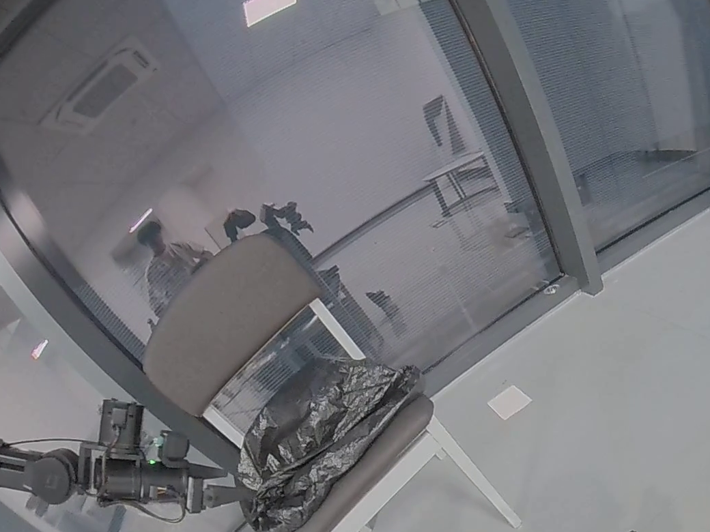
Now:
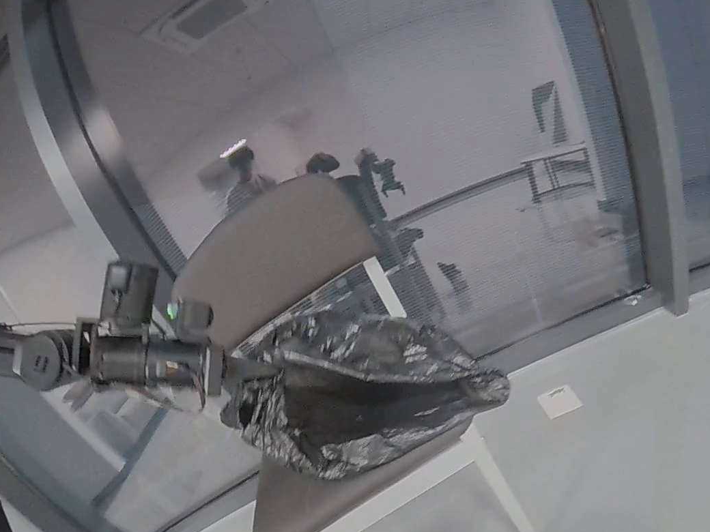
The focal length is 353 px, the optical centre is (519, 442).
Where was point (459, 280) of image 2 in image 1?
[389, 305]
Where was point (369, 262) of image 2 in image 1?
[314, 303]
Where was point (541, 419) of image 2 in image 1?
[494, 418]
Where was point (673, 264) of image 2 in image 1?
[580, 250]
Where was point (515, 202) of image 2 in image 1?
[426, 220]
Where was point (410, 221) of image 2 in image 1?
[329, 257]
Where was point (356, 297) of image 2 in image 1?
[306, 335]
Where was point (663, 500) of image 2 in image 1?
[612, 453]
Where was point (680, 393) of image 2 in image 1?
[609, 360]
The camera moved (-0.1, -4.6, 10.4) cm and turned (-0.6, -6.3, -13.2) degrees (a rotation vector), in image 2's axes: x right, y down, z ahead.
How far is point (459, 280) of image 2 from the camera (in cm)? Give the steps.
Match in image 1: (389, 305)
Lens distortion: too large to triangulate
Depth ≈ 108.0 cm
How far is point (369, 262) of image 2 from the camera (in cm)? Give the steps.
Match in image 1: (314, 303)
Lens distortion: too large to triangulate
Depth ≈ 61.1 cm
